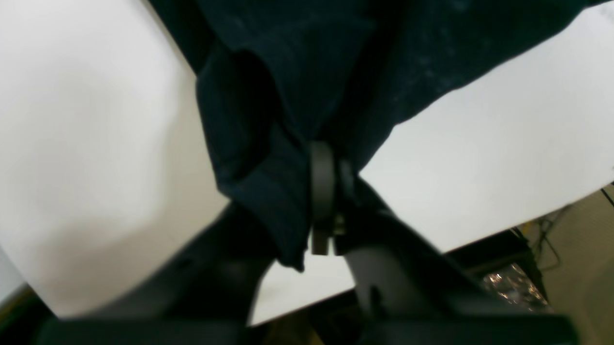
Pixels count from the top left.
Question: Looking at this photo, what's the depth of the point at (x=606, y=97), in millimeters? Return JSON.
Answer: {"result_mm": 138}

Question: What distance separates the point at (x=7, y=255) from the camera, in millimeters? Return JSON.
Answer: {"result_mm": 259}

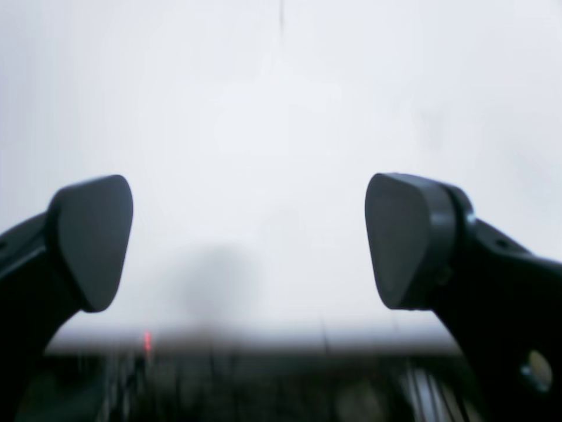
Question: Looking at this photo, what's the depth of the point at (x=150, y=191), in millimeters? Return JSON.
Answer: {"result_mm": 196}

Question: What distance separates the point at (x=165, y=299) from the camera, in millimeters? Return JSON.
Answer: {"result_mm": 179}

